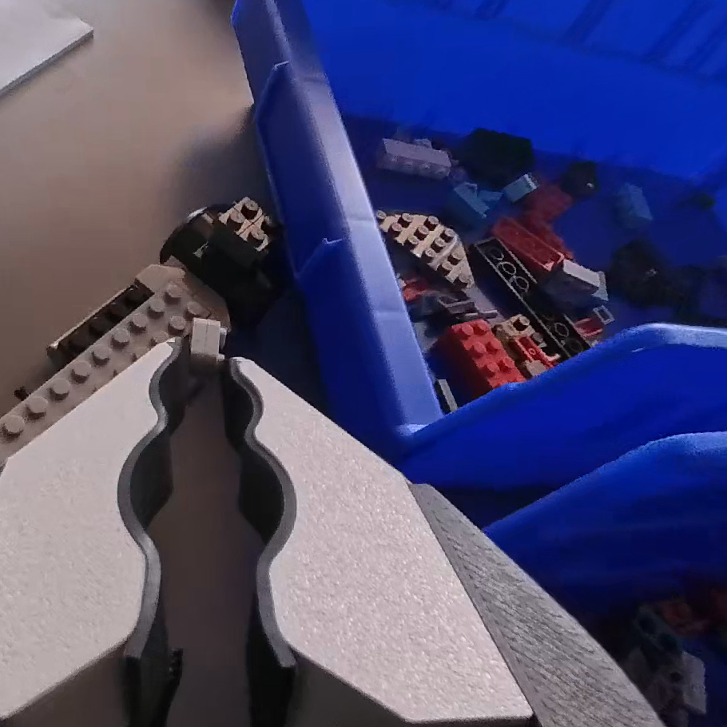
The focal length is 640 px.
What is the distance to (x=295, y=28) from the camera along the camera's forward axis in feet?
0.758

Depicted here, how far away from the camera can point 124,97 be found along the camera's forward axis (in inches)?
9.81

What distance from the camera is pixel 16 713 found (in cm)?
5.5

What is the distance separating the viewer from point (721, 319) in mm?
345

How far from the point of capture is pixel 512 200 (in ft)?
1.060

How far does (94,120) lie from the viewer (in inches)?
9.24

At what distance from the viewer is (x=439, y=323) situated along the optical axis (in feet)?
0.844

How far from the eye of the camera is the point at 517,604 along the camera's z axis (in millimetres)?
82

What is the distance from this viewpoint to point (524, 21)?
307 millimetres
